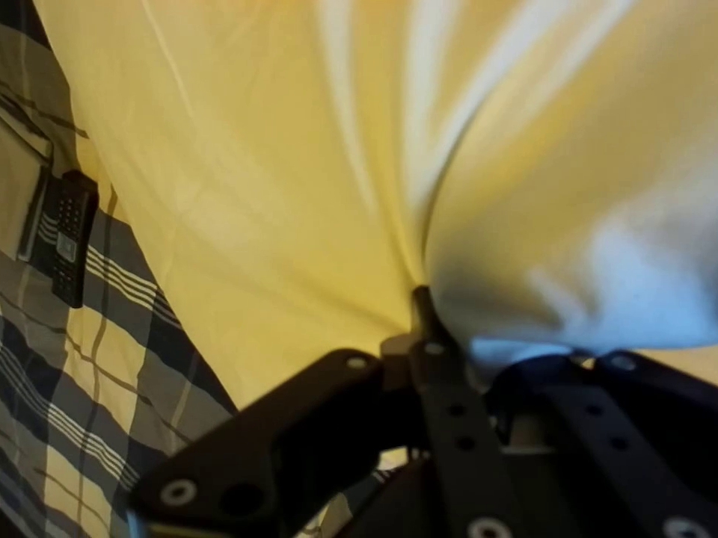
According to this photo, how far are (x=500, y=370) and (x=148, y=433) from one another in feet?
2.416

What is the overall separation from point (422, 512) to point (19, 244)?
811mm

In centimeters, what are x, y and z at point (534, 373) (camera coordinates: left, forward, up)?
(-3.7, 11.8, -2.2)

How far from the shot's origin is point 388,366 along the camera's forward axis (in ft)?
0.418

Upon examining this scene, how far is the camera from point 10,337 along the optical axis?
86.5cm

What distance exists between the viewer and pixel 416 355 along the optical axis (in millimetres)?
125

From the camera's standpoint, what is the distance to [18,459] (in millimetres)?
977

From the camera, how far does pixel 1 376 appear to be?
36.11 inches

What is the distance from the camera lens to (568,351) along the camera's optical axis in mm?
128

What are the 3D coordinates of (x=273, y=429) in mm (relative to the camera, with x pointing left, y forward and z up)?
(15, 97, -29)

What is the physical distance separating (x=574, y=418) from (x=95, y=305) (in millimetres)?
743

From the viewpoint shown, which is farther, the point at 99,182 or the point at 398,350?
the point at 99,182

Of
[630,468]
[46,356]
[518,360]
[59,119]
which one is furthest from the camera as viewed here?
[46,356]

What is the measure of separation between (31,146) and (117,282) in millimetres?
195

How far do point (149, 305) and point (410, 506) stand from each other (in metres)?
0.650

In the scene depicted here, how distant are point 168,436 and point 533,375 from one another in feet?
2.346

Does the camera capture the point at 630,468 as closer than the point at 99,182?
Yes

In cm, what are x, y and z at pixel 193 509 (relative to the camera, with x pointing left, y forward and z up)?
(2.4, 8.0, -3.6)

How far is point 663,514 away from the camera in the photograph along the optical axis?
2.84 inches

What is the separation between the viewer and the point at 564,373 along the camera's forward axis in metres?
0.117

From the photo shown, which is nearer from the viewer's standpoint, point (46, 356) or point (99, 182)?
point (99, 182)

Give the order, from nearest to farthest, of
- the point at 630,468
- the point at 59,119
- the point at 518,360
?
the point at 630,468 → the point at 518,360 → the point at 59,119

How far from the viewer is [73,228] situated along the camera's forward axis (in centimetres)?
68.9
